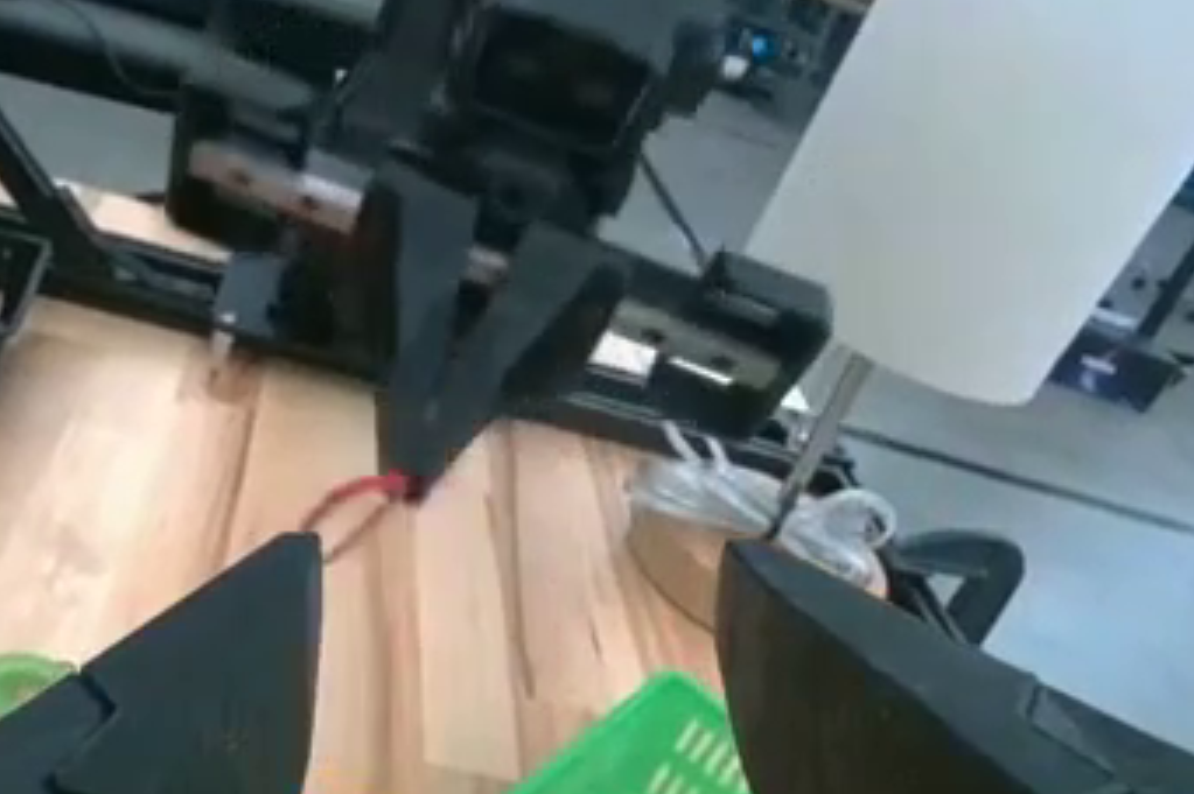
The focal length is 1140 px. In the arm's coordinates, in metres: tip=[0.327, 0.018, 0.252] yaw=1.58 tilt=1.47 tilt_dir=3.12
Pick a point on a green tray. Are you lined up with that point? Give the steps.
Green tray: at (649, 757)
Going straight down, the gripper lands: below the picture
Gap right in the picture ≈ 0.151 m
Gap up in the picture ≈ 0.256 m
Picture right, in the arm's axes = (cos(yaw), sin(yaw)) = (cos(1.58), sin(1.58)) = (-0.009, 1.000)
Picture up, in the arm's axes = (-sin(yaw), cos(yaw)) = (-1.000, -0.009)
Move = gap right · picture right + gap up · picture up = 0.151 · (-0.009, 1.000) + 0.256 · (-1.000, -0.009) = (-0.257, 0.149) m
Target = tip + move = (0.327, 0.018) + (-0.257, 0.149) = (0.070, 0.167) m
Length of the move = √((-0.257)² + 0.149²) = 0.297 m
Lined up (within 0.02 m)? 0.297 ≥ 0.02, so no
